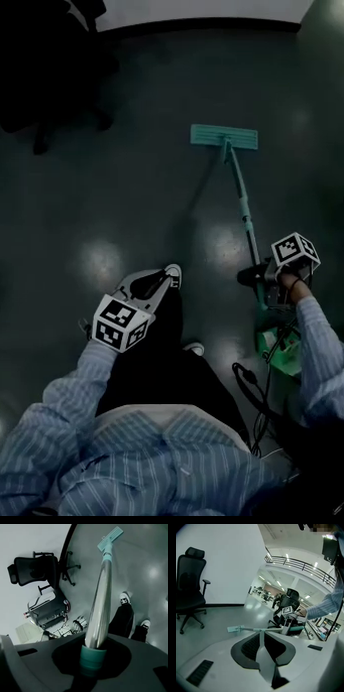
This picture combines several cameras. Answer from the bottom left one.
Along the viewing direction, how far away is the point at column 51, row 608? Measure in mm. about 1588 millimetres
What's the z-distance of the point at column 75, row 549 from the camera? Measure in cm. about 81.4 centimetres
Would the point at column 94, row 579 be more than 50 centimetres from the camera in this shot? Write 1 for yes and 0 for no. 1
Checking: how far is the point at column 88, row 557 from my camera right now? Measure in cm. about 73.2 centimetres
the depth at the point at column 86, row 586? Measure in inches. about 39.8 inches
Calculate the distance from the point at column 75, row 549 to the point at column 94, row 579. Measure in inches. about 27.1 inches
